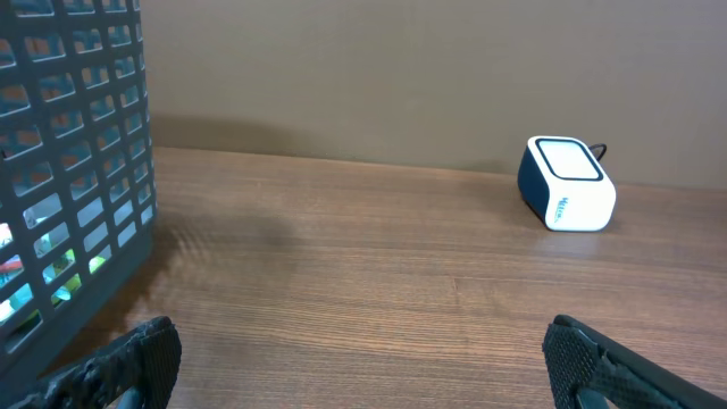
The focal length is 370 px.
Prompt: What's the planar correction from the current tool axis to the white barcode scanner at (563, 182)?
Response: 24.7 centimetres to the right, 10.2 centimetres down

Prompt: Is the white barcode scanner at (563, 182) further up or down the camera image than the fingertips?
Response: Up

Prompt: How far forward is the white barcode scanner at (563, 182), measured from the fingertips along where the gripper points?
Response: About 35.0 centimetres

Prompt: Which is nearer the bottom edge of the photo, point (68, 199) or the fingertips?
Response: The fingertips

